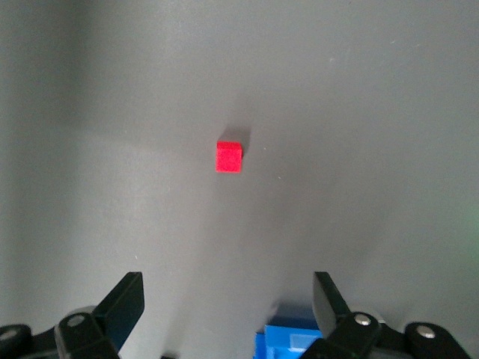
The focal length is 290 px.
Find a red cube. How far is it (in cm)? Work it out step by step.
Position in the image: (228, 152)
Edge pixels: (229, 142), (229, 172)
Apparent size = 172 - 142 = 30 px
Physical size ~ 4.4 cm
Depth = focal length * physical size / apparent size = 290 * 4.4 / 30 = 42.5 cm
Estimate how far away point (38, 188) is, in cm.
44.9
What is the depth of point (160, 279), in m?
0.548
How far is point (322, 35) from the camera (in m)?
0.387
